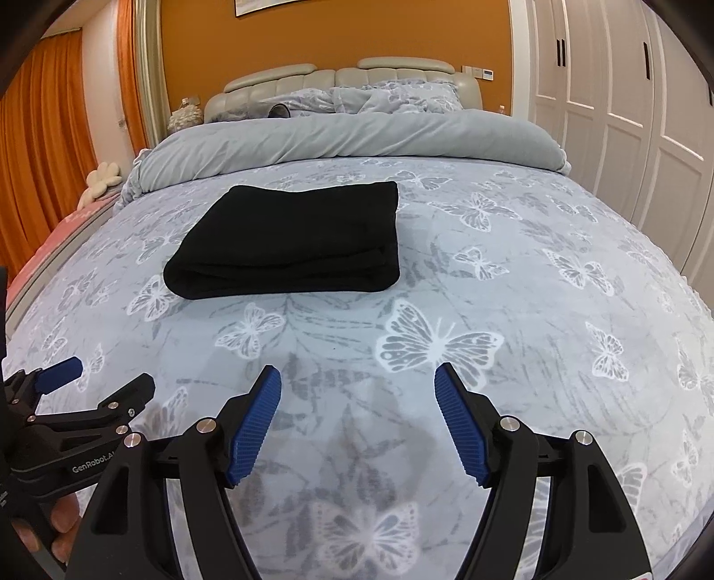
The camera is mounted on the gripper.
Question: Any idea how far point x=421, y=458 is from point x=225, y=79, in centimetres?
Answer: About 241.3 cm, straight-line.

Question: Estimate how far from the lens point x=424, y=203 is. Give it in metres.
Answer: It's about 0.468 m away.

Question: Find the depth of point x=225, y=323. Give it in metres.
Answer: Its depth is about 0.275 m.

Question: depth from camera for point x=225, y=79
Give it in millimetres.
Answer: 1411 mm, roughly.

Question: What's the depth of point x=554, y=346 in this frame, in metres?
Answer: I'd estimate 0.219 m.

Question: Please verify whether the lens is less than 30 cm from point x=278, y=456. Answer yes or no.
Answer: Yes.

